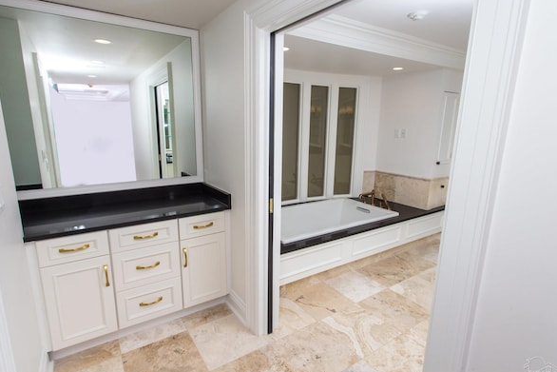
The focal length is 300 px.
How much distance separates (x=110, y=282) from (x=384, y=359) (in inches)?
70.1

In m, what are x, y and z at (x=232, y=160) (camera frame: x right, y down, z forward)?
(-0.32, -0.18, 2.05)

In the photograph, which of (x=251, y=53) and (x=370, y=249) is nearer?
(x=251, y=53)

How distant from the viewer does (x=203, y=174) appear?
2.52 m

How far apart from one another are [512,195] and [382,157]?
3514 millimetres

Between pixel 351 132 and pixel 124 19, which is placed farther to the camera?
pixel 351 132

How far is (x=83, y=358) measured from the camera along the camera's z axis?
1.83 metres

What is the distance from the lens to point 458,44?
2847 mm

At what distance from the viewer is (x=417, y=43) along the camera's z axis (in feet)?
9.03

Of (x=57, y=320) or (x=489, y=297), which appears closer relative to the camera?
(x=489, y=297)

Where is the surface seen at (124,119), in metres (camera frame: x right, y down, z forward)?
(-1.15, -0.50, 2.21)

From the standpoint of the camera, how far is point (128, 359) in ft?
6.02

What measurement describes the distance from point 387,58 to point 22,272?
3.07 m

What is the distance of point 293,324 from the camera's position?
218cm

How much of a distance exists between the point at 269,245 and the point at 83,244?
1100mm

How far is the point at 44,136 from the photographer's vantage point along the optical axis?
6.20 ft

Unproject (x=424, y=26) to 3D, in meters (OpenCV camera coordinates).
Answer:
(1.12, -1.23, 2.32)

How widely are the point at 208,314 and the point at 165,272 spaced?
0.51 metres

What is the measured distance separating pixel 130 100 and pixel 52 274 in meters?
1.29

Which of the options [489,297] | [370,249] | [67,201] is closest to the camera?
[489,297]

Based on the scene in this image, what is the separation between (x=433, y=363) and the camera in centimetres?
94

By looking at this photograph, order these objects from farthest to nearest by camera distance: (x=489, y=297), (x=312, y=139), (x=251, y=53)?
(x=312, y=139) > (x=251, y=53) > (x=489, y=297)

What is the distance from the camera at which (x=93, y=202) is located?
210 centimetres
